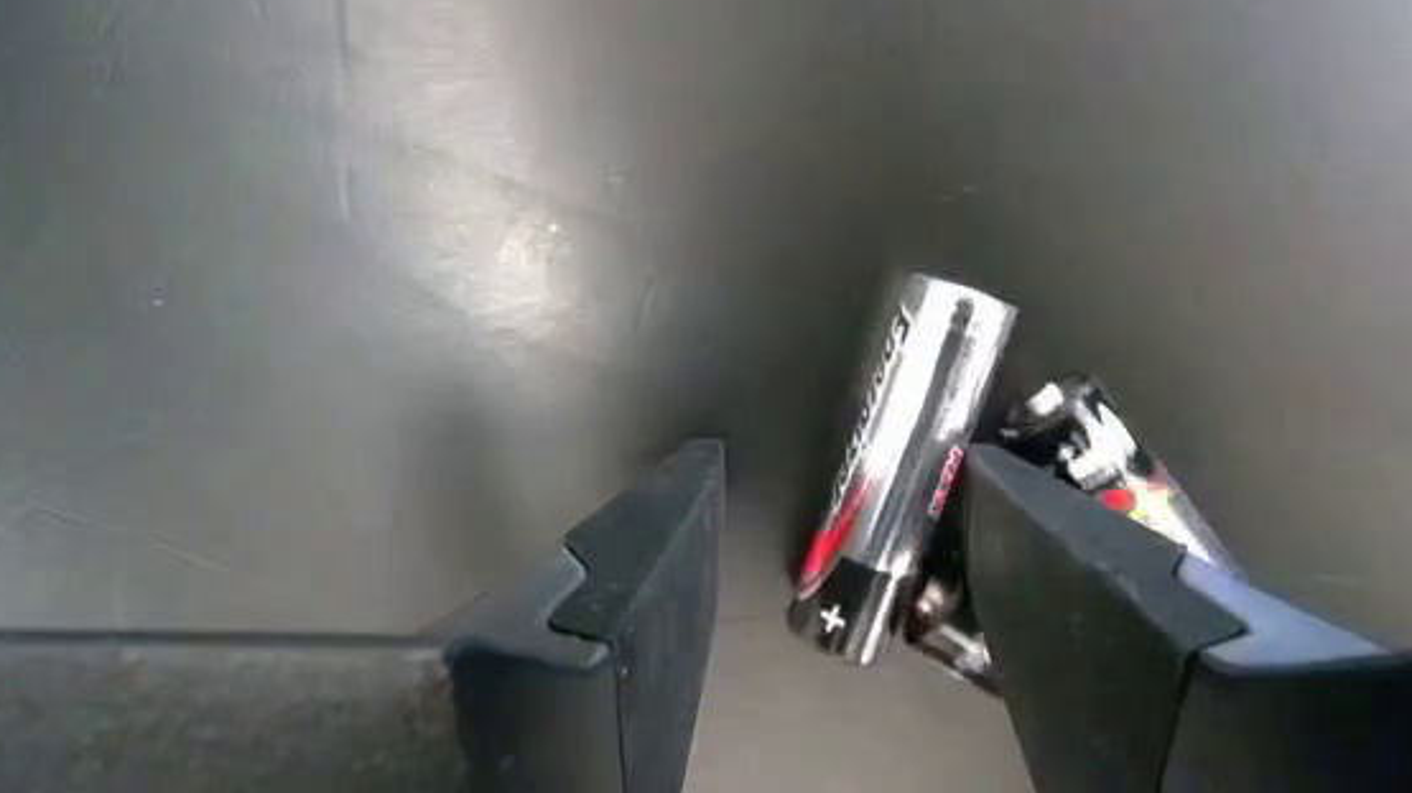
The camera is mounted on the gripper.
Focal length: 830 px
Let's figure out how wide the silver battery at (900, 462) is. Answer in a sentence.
The breadth of the silver battery at (900, 462) is about 1.4 cm.
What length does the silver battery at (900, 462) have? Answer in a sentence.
The longest visible dimension of the silver battery at (900, 462) is 5.0 cm.
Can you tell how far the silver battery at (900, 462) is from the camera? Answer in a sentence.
The camera is separated from the silver battery at (900, 462) by 10.6 cm.
